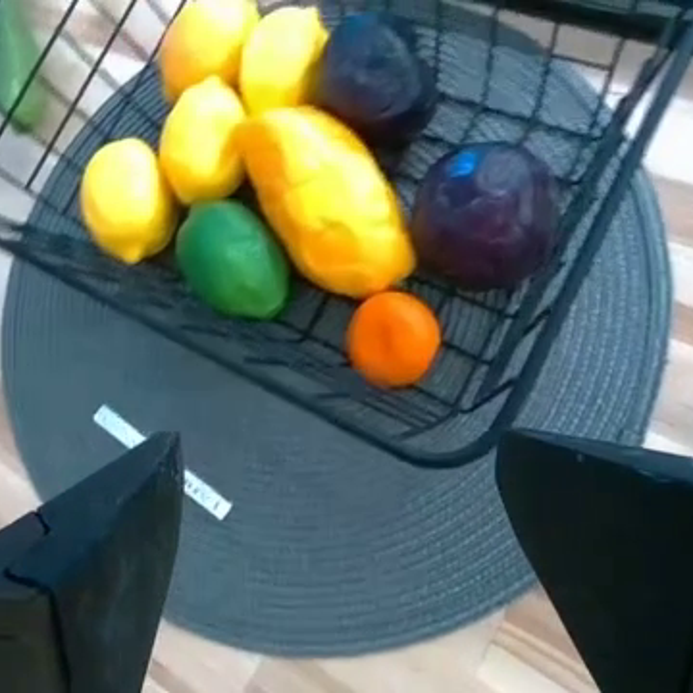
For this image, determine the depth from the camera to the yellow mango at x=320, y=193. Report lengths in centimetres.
Looks like 29.1cm.

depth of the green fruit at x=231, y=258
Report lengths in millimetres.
306mm or so.

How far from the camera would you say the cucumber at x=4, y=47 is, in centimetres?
Maybe 41.7cm.

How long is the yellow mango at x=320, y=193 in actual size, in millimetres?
I'd guess 106mm.

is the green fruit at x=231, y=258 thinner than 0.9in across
no

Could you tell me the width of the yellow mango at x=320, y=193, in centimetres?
Roughly 5.7cm.

